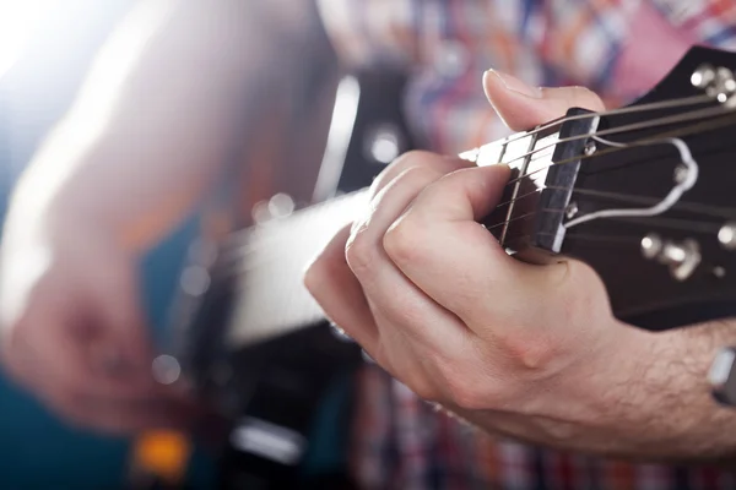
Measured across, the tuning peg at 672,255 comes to 0.6 inches.
